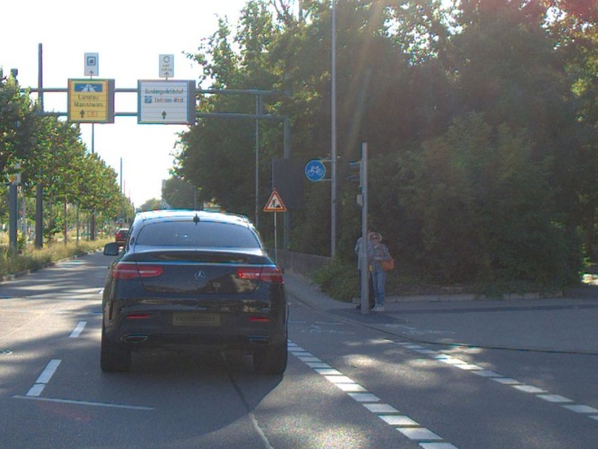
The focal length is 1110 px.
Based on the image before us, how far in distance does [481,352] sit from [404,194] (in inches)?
539

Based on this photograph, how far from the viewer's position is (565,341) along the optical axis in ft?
55.8

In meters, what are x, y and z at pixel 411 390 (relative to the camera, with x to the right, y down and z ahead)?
(1.09, 1.55, 11.08)

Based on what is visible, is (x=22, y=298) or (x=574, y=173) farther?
(x=574, y=173)

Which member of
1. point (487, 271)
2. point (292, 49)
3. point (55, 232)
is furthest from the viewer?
point (55, 232)

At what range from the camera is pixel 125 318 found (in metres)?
10.6

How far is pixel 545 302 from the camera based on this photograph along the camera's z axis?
25.4 metres

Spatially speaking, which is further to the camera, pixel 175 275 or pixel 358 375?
pixel 358 375

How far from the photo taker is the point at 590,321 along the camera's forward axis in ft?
67.5

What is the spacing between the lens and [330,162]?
39365 mm

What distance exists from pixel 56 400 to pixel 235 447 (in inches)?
104

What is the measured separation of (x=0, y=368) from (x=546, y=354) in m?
7.27

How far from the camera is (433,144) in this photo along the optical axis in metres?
29.6

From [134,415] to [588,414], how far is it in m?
3.88

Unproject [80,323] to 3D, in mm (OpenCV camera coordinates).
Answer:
(-3648, 1578, 18394)

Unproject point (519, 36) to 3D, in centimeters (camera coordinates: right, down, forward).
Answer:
(631, -515, 3294)

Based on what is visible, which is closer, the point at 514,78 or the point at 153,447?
the point at 153,447

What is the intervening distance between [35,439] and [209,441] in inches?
49.1

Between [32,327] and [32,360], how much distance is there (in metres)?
4.85

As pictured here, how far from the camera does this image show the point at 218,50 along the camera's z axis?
7209cm

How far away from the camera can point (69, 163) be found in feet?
192

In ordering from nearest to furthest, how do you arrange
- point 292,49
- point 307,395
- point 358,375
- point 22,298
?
1. point 307,395
2. point 358,375
3. point 22,298
4. point 292,49

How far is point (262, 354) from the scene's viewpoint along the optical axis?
37.7 feet
